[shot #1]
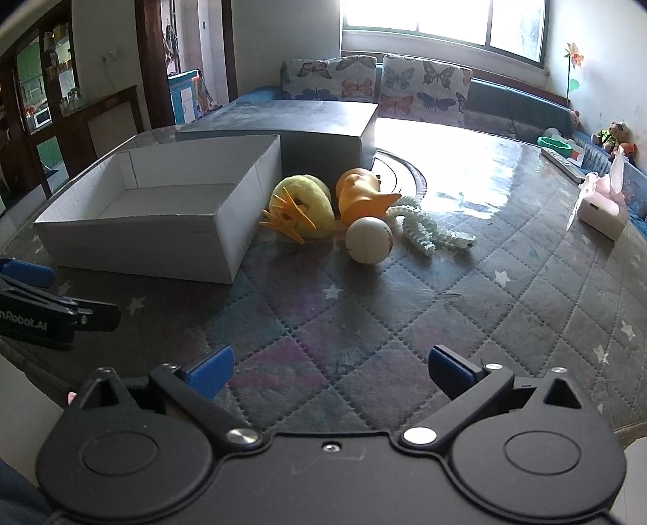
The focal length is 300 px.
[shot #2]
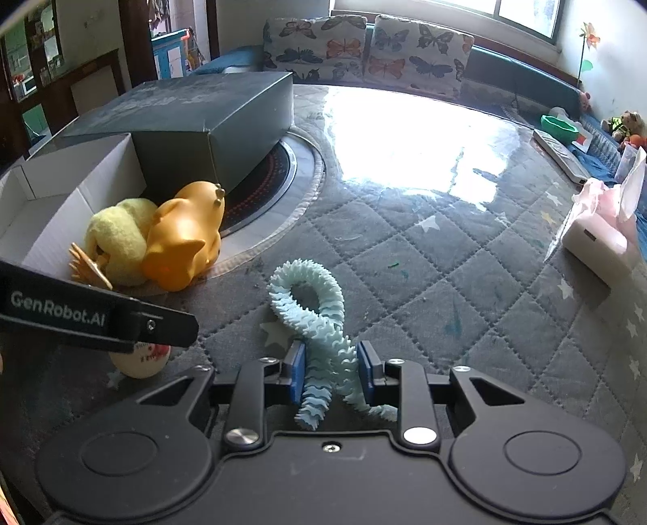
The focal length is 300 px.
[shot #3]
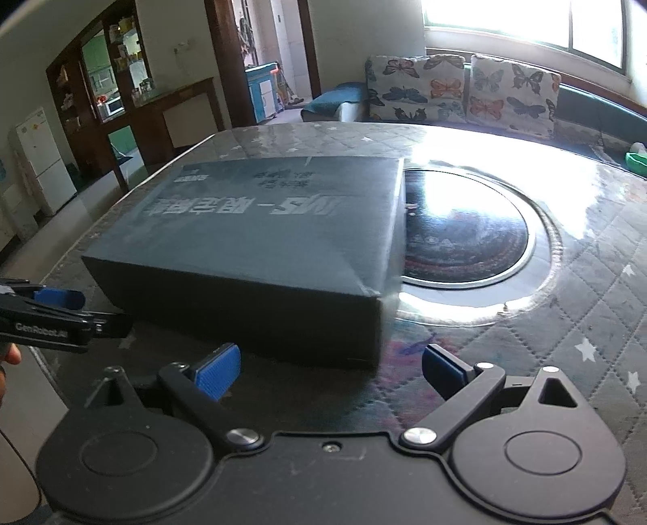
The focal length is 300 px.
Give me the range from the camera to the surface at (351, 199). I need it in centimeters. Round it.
approx. 22 cm
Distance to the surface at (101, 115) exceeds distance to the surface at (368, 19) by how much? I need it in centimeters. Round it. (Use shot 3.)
approx. 151 cm
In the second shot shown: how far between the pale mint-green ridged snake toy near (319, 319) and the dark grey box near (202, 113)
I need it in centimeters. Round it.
approx. 23 cm
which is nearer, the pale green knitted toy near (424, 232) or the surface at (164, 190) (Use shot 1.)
the pale green knitted toy near (424, 232)
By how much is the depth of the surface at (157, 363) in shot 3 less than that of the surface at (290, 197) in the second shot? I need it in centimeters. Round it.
5 cm
